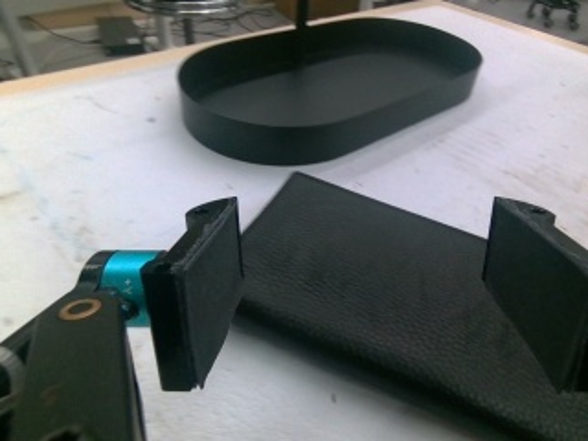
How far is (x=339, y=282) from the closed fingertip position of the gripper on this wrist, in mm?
67

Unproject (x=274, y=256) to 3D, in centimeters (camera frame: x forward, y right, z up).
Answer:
(18.7, -0.8, -1.7)

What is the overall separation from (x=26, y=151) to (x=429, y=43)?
1.246 feet

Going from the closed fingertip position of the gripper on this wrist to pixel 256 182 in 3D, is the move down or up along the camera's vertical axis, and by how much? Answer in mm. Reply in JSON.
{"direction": "up", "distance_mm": 31}

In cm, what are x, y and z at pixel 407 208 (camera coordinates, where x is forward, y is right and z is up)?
(24.3, 7.0, 0.7)

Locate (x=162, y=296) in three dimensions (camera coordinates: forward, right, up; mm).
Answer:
(74, -23, -14)

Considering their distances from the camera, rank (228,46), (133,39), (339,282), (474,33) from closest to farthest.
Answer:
(339,282) → (228,46) → (474,33) → (133,39)

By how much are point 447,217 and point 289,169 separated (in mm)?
106

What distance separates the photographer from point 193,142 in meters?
0.287

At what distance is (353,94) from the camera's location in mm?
354

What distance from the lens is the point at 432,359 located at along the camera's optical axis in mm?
150

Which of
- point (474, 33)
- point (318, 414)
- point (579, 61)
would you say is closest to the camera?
point (318, 414)

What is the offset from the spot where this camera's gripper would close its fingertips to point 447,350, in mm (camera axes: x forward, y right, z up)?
(40, 41, -44)

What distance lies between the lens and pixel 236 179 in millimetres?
258

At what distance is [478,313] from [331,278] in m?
0.065

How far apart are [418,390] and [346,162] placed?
167 mm

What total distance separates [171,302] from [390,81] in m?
0.360

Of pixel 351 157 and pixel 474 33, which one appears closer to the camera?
pixel 351 157

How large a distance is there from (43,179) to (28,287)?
86 millimetres

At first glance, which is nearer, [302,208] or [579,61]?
[302,208]

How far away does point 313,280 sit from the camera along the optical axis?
177mm

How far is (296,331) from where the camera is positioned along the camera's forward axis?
16.1cm

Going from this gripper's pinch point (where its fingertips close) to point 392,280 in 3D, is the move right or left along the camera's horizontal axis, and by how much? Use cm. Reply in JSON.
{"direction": "right", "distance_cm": 2.5}

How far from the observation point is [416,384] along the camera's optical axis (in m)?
0.146

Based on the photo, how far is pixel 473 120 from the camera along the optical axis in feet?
1.085

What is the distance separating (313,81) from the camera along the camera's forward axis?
370mm

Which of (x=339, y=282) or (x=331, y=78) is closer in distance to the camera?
(x=339, y=282)
